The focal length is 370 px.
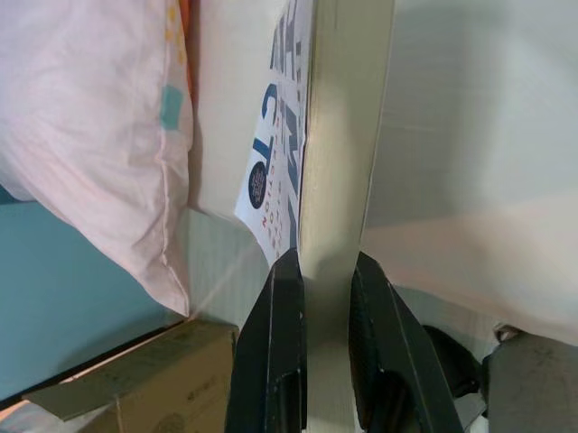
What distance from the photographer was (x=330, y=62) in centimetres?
7.1

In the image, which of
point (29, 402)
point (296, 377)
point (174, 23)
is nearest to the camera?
point (296, 377)

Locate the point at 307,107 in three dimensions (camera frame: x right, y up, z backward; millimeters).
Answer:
(3, 21, -73)

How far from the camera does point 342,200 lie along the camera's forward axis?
0.253 ft

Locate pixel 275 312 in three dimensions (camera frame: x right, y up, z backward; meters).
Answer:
(-0.003, -0.020, -0.074)

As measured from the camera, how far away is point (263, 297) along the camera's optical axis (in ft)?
0.258

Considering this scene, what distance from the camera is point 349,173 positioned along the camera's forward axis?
0.076 meters

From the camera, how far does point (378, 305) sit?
75 millimetres

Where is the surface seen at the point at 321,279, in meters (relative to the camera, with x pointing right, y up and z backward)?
(0.007, -0.015, -0.082)

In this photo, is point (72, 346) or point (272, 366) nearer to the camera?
point (272, 366)

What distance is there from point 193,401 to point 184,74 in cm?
81.4

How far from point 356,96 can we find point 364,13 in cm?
1.5

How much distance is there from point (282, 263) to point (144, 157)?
30.0cm

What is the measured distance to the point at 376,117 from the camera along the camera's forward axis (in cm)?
7.4

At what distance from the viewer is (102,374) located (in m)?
0.852

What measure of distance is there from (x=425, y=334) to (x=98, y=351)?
1.037 metres

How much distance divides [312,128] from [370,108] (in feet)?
0.041

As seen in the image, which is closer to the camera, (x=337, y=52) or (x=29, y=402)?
(x=337, y=52)

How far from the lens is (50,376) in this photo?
83.9 centimetres

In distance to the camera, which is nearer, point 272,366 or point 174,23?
point 272,366

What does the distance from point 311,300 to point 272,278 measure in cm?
1.0

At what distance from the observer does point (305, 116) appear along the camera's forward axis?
0.243 ft

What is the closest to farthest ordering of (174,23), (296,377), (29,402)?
1. (296,377)
2. (174,23)
3. (29,402)
